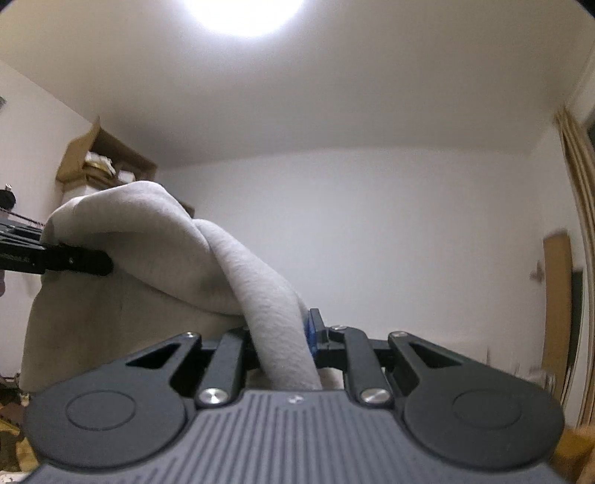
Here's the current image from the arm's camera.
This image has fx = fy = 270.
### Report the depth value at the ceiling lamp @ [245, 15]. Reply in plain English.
The ceiling lamp @ [245, 15] sits 3.5 feet from the camera.

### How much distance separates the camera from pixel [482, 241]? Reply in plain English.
Pixel [482, 241] is at a depth of 5.7 feet.

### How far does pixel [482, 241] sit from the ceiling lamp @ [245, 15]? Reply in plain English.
The estimated distance from pixel [482, 241] to the ceiling lamp @ [245, 15] is 7.1 feet.

